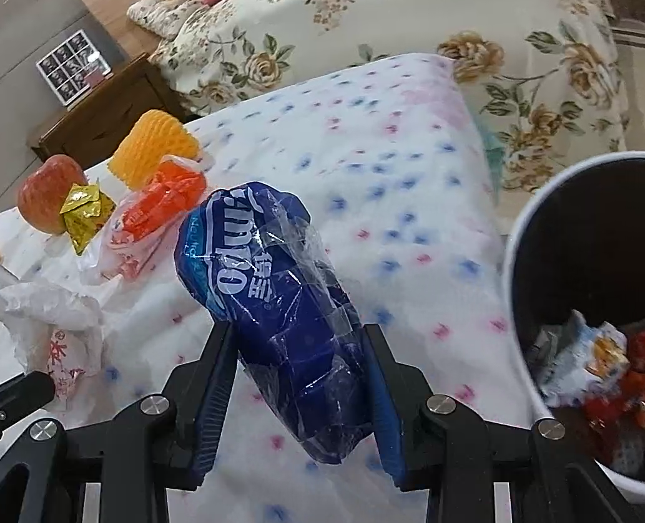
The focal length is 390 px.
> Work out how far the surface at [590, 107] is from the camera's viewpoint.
Around 21.7 in
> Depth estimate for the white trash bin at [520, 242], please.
Around 7.3 in
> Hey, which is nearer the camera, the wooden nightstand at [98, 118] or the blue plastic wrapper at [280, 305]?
The blue plastic wrapper
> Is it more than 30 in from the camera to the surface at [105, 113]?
Yes
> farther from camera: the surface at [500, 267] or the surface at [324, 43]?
The surface at [324, 43]
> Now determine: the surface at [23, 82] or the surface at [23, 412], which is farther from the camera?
The surface at [23, 82]
